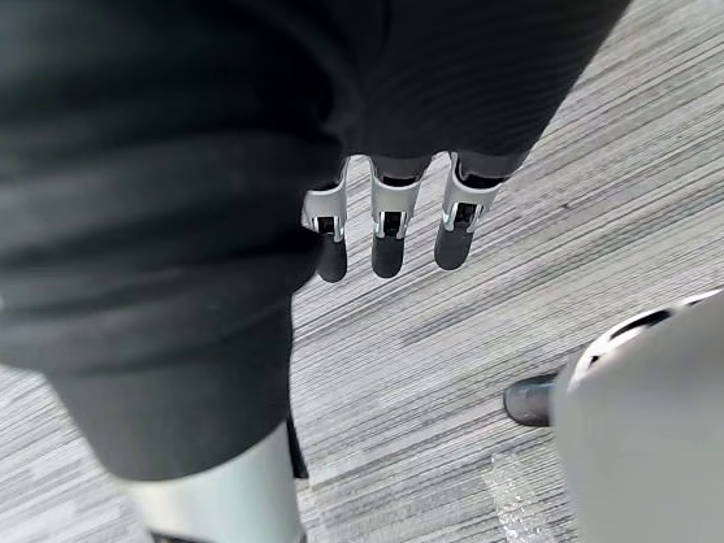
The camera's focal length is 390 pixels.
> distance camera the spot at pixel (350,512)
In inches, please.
21.9 inches
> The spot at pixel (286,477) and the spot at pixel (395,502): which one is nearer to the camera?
the spot at pixel (286,477)
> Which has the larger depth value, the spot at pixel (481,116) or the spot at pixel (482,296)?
the spot at pixel (482,296)
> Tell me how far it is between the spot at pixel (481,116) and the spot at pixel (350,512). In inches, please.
24.1 inches
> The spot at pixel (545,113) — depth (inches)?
3.7 inches
